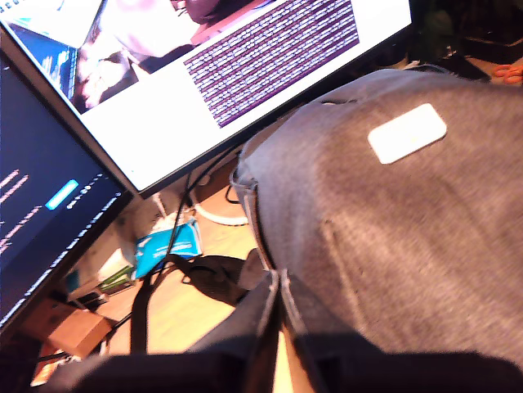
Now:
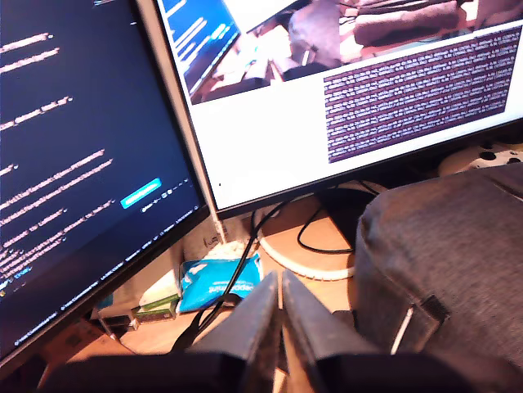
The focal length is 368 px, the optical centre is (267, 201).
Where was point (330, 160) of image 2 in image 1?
[220, 126]
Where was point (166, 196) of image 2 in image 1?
[86, 192]
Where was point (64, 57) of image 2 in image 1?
out of view
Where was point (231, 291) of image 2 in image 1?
[171, 251]
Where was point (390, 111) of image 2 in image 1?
[254, 72]
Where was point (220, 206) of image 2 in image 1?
[140, 188]
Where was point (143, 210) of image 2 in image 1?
[69, 207]
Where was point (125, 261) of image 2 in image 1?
[68, 250]
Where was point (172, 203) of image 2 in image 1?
[93, 196]
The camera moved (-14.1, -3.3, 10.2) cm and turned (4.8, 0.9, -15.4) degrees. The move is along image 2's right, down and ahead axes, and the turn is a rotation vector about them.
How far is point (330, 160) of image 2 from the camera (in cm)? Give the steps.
Match in image 1: (220, 126)
Lens distortion: small
With the camera's turn undone = (220, 126) rotated by (-4.8, -0.9, 15.4) degrees = (232, 147)
Shift in x = 232 − 330 = -98 px
Pixels from centre = 232 − 267 = -35 px
Depth = (focal length × move right − pixels from centre × move ahead) ÷ shift = (368 × (-14.1) − (-35) × 10.2) ÷ (-98) = (-5188.8 − (-357)) ÷ (-98) = -4831.8 ÷ (-98) = 49.3 cm
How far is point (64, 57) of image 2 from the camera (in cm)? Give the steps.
Match in image 1: out of view, so can't triangulate
Depth by eye ≈ 30.0 cm
